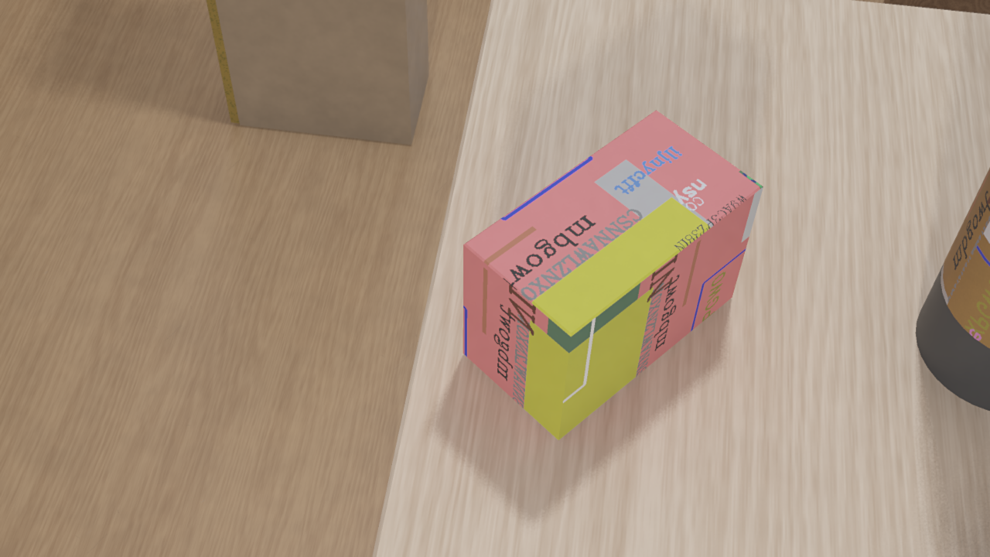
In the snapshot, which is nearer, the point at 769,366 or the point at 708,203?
the point at 708,203

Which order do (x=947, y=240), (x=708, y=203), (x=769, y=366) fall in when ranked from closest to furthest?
1. (x=708, y=203)
2. (x=769, y=366)
3. (x=947, y=240)

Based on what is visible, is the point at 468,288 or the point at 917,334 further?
the point at 917,334

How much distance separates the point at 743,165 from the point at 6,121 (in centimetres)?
154.7

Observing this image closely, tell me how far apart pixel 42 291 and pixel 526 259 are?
4.486ft

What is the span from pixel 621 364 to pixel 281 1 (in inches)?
50.58

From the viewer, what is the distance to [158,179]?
6.085 feet

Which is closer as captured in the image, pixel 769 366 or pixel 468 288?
pixel 468 288

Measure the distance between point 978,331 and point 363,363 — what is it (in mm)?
1189

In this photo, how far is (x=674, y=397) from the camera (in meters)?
0.569

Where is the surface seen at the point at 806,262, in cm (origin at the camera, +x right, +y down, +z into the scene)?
(15.3, -0.8, 61.9)

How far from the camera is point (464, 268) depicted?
0.530 metres

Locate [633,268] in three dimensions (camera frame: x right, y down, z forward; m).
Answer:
(0.056, -0.004, 0.512)

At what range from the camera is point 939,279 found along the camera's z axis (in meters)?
0.567

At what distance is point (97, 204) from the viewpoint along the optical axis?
1.823 meters

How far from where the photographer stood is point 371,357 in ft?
5.475

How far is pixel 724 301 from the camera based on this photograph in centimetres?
59.9

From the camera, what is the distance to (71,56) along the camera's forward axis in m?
2.012

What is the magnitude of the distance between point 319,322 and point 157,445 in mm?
268

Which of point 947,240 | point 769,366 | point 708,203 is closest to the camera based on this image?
point 708,203

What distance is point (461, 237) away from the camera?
2.048ft

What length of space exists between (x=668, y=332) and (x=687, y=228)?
0.063 m

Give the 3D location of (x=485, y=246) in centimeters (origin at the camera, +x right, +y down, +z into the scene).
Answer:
(-0.4, -1.3, 51.7)
